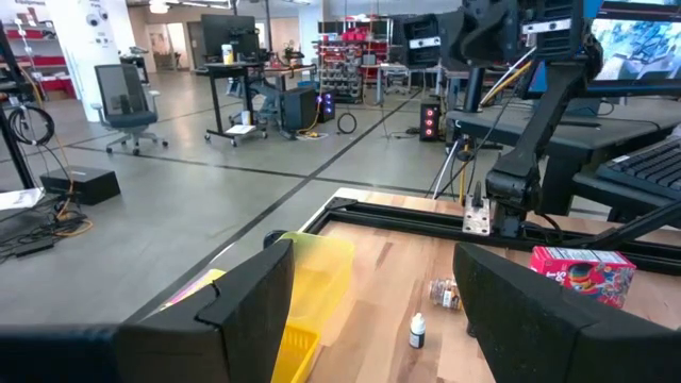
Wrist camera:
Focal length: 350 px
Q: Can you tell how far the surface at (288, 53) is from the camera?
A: 4.970 meters
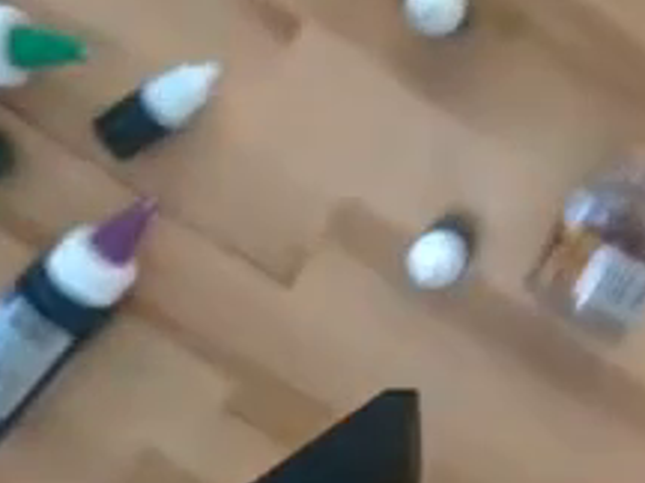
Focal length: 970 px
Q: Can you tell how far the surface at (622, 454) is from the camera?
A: 0.344 meters
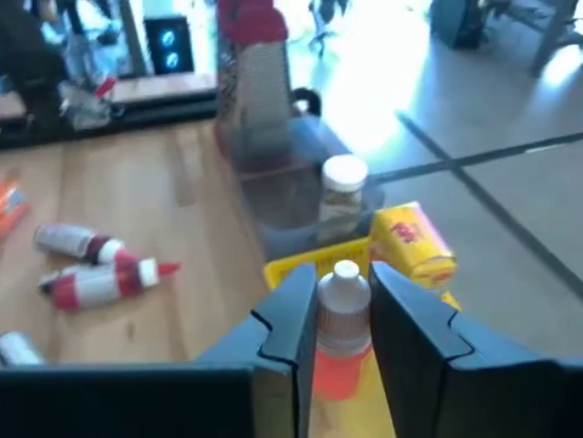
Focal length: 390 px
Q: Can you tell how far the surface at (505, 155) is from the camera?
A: 2.100 meters
